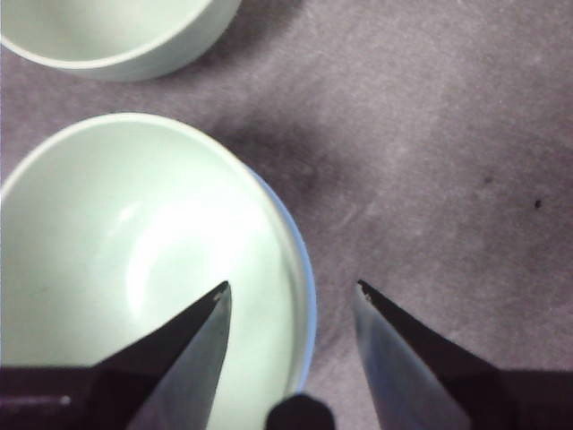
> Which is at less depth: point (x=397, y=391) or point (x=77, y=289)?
Point (x=397, y=391)
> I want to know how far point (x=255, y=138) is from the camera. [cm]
21 cm
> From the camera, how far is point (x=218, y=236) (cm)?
19 cm
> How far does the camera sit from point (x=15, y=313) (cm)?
17 cm
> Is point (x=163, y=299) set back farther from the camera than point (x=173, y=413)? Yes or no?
Yes
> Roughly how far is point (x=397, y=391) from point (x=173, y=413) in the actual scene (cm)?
5 cm
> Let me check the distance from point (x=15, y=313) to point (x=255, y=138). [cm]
13 cm
